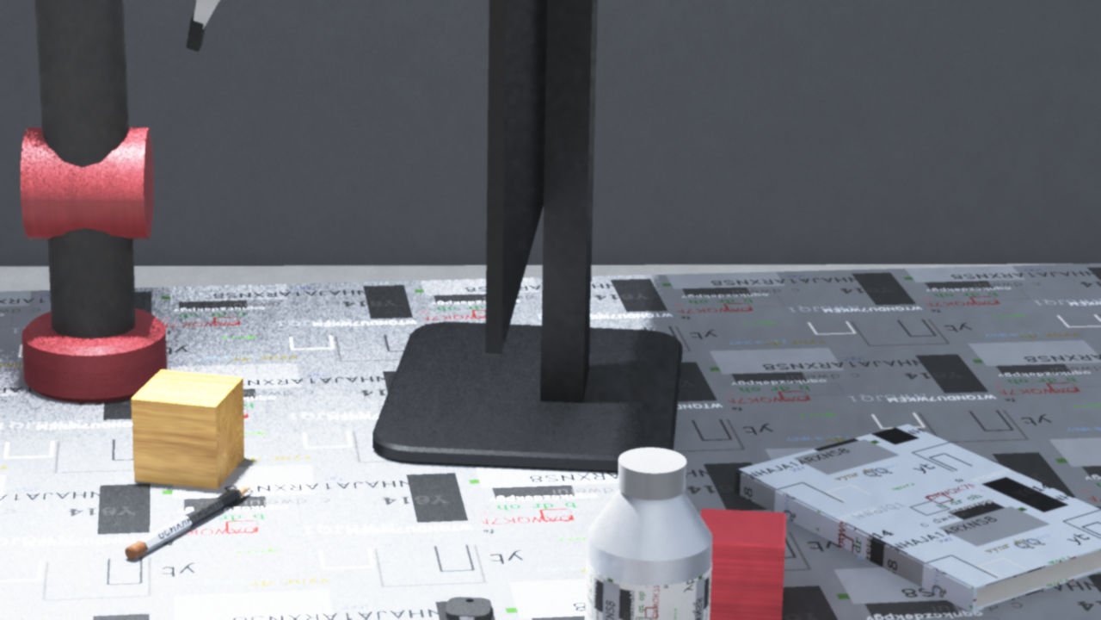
the key at (468, 608) → the block at (747, 564) length (cm) = 14
foreground pick, point (185, 184) vs the book at (933, 515) = book at (933, 515)
measured distance the book at (933, 515) to the cube at (187, 429) (cm) = 40
the block at (747, 564) distance from lens (cm) = 131
point (726, 511) depth estimate (cm) = 135
point (648, 617) z-depth (cm) = 120
measured distance point (146, 449) to point (637, 328) (cm) = 39
